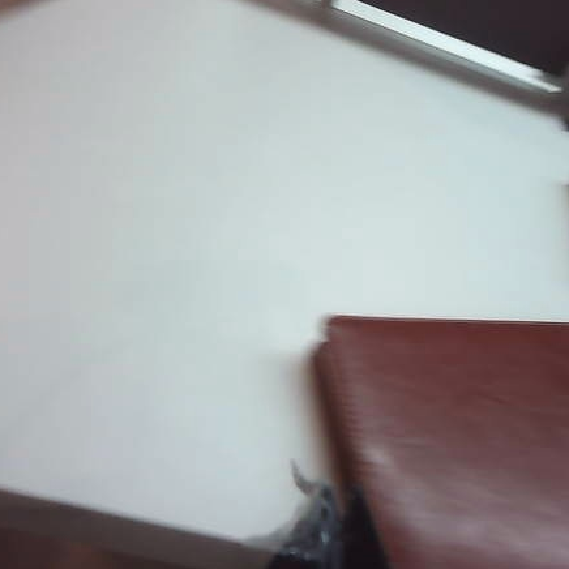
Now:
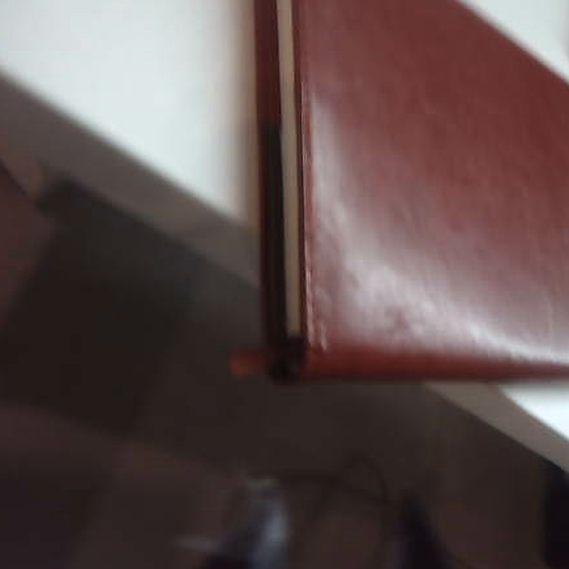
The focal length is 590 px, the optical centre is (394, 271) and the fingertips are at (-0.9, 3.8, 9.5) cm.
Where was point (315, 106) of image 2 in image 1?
[376, 454]
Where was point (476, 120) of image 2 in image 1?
[504, 402]
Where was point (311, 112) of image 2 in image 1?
[375, 462]
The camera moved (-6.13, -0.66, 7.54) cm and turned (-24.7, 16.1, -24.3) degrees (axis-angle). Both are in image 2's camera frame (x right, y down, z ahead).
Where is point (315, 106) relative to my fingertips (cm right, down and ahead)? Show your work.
Same point in image 1: (376, 454)
Lens distortion: small
Without the rotation = (376, 454) rotated by (24.7, -16.1, 24.3) degrees = (187, 142)
Parallax in x = 187 − 315 = -128 px
Pixels from centre = 187 − 394 = -207 px
Depth = (focal length × move right − pixels from centre × move ahead) ÷ parallax = (590 × (-6.13) − (-207) × 7.54) ÷ (-128) = (-3616.7 − (-1560.78)) ÷ (-128) = -2055.92 ÷ (-128) = 16.1 cm
Right of the camera = (x − centre x) × depth ÷ focal length = (315 − 394) × 16.1 ÷ 590 = -2.2 cm
Down from the camera = (y − centre y) × depth ÷ focal length = (106 − 271) × 16.1 ÷ 590 = -4.5 cm
From the fingertips = (right, down, depth) − fingertips = (-2.2, -4.5, 16.1) − (-0.9, 3.8, 9.5) = (-1.3, -8.3, 6.6) cm
Between the fingers? no
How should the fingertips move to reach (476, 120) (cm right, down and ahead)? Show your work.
Same point in image 1: (504, 402)
Lens distortion: small
Without the rotation = (504, 402) rotated by (24.7, -16.1, 24.3) degrees = (330, 148)
Parallax in x = 330 − 476 = -146 px
Pixels from centre = 330 − 394 = -64 px
Depth = (focal length × move right − pixels from centre × move ahead) ÷ parallax = (590 × (-6.13) − (-64) × 7.54) ÷ (-146) = (-3616.7 − (-482.56)) ÷ (-146) = -3134.14 ÷ (-146) = 21.5 cm
Right of the camera = (x − centre x) × depth ÷ focal length = (476 − 394) × 21.5 ÷ 590 = 3.0 cm
Down from the camera = (y − centre y) × depth ÷ focal length = (120 − 271) × 21.5 ÷ 590 = -5.5 cm
From the fingertips = (right, down, depth) − fingertips = (3.0, -5.5, 21.5) − (-0.9, 3.8, 9.5) = (3.9, -9.3, 12.0) cm
Between the fingers? no
